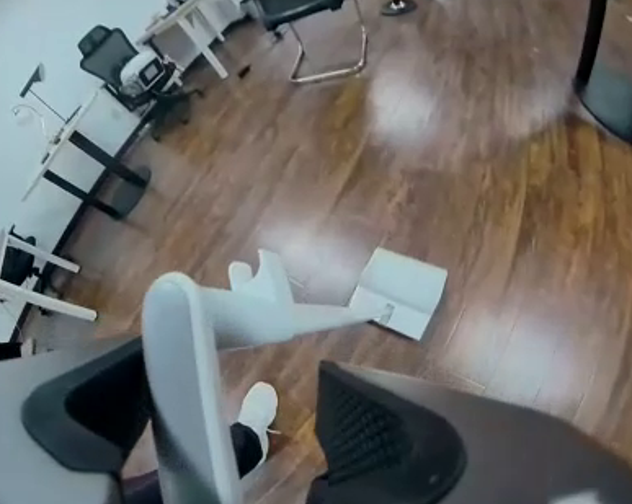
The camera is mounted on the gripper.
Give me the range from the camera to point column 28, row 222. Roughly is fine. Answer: The camera is 1.3 metres from point column 28, row 222.
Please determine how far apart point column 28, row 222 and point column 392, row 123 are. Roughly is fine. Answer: Just about 3.1 metres.
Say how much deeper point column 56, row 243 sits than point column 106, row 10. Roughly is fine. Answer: Roughly 0.6 metres.
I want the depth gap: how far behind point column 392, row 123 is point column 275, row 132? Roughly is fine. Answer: Roughly 0.2 metres farther from the camera.
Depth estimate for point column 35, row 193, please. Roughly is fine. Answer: Roughly 1.3 metres.
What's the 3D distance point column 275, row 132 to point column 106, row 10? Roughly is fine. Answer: About 2.3 metres, straight-line.
